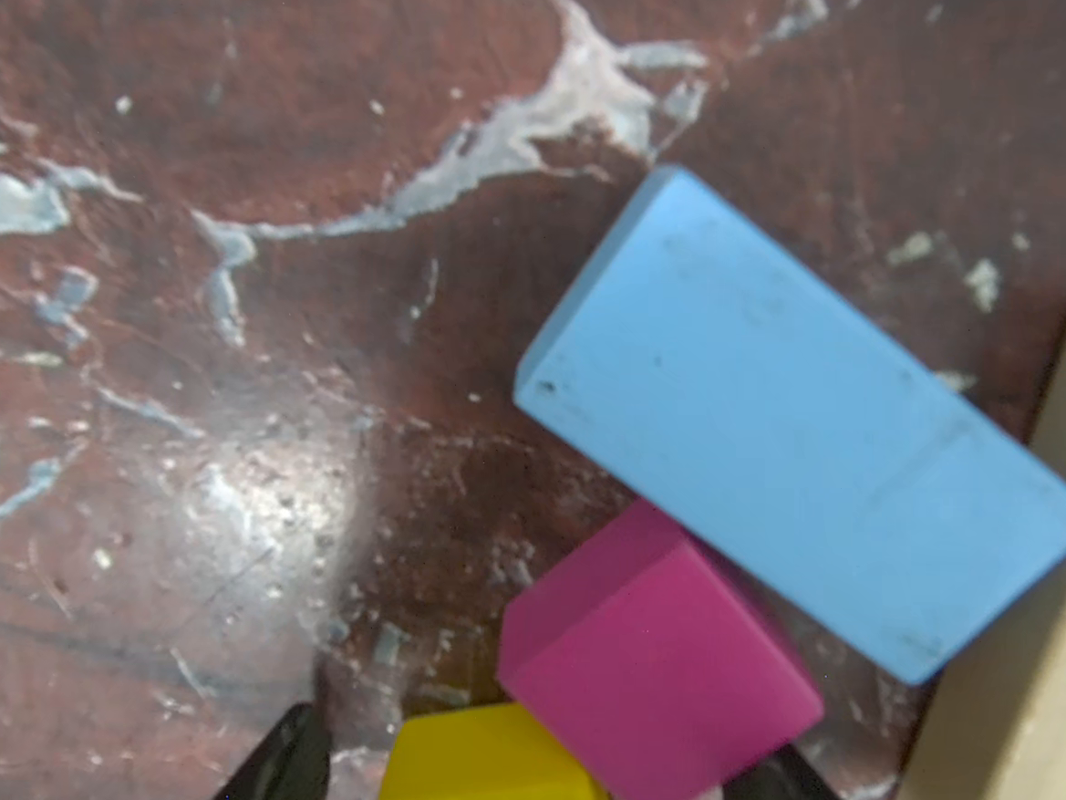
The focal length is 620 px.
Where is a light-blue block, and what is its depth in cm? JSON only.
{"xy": [705, 368], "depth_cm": 6.5}
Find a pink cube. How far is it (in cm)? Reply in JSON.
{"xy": [644, 660], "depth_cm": 7.5}
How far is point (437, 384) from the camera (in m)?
0.083
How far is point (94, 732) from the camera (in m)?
0.102
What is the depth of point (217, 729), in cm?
10.1
